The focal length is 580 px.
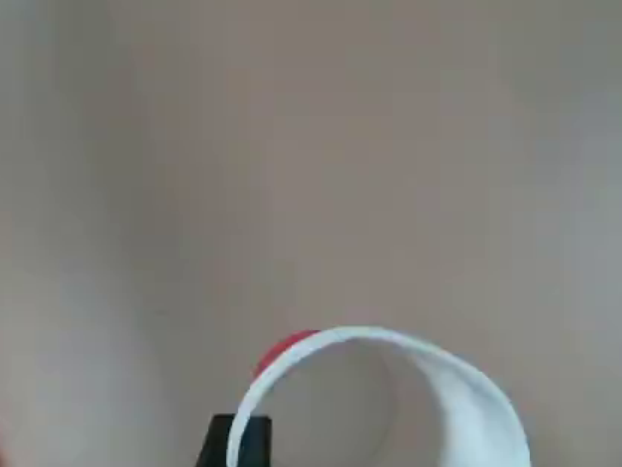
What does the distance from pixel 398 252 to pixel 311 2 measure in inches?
6.97

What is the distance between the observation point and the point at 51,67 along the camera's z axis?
0.396 meters

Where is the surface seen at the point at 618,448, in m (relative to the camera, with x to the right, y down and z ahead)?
(0.215, 0.151, 0.414)

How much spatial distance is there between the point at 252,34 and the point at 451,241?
7.65 inches

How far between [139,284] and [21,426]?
156mm

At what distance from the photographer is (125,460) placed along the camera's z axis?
43.9 cm

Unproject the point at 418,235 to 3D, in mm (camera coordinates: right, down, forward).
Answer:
(73, 2, 400)

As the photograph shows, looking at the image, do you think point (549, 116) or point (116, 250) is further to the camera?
point (116, 250)

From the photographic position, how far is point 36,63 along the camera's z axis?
1.299ft

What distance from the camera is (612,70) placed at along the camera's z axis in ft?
1.236

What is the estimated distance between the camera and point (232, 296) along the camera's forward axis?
1.356ft

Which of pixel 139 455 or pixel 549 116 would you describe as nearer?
pixel 549 116

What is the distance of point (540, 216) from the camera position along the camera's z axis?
1.290 ft

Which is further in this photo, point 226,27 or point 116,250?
point 116,250

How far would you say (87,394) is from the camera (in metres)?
0.432

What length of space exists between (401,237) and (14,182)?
0.283 meters

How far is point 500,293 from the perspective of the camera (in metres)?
0.403

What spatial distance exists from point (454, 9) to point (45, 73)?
283 millimetres

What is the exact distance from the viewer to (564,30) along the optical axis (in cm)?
37.5

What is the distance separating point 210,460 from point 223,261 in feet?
0.957

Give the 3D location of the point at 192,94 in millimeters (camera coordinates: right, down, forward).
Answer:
(-82, -96, 393)
